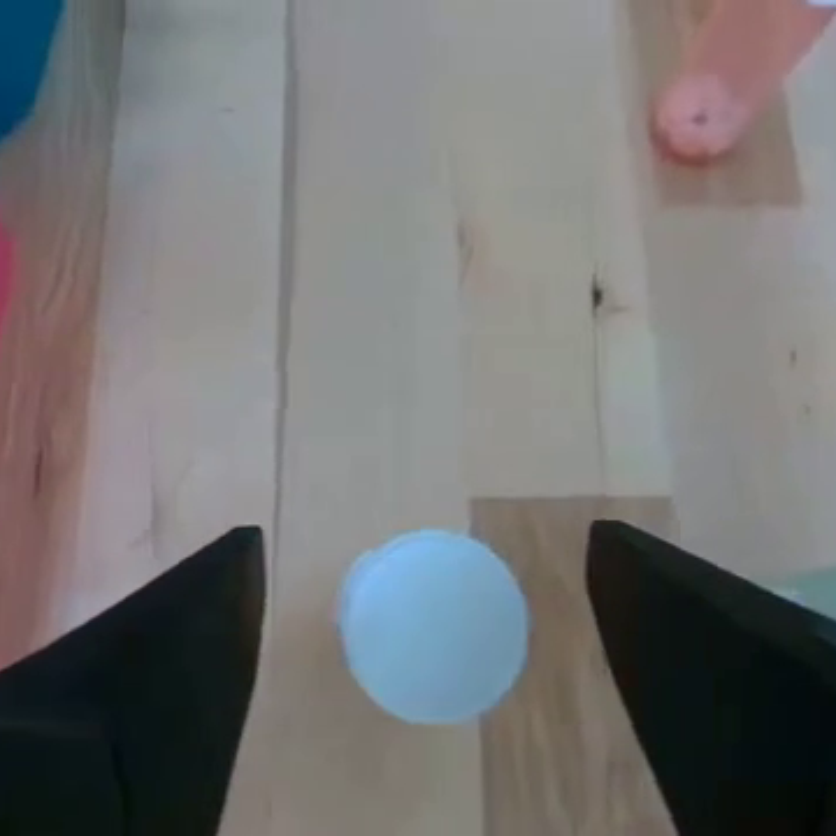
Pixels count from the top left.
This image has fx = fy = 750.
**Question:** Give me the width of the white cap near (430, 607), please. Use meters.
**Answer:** 0.025 meters

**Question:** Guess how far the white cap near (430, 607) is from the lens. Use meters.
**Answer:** 0.103 meters

